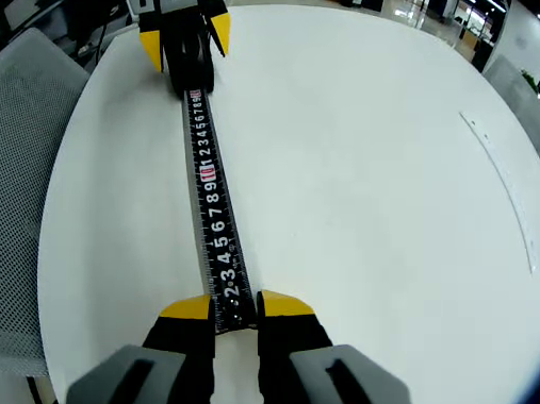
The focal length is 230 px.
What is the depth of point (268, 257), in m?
0.141
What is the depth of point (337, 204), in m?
0.158
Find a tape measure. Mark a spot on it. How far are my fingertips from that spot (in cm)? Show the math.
Where the fingertips would meet: pixel (247, 291), depth: about 12.5 cm
Tape measure: pixel (221, 254), depth: about 12.6 cm
Ahead = object depth - fingertip depth = 12.6 - 12.5 = 0.1 cm
Right of the fingertips: about -1.6 cm
Down from the fingertips: about -2.4 cm
Distance = sqrt(ahead^2 + right^2 + down^2) = sqrt(0.1^2 + (-1.6)^2 + (-2.4)^2) = 2.9 cm
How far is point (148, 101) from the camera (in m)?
0.228
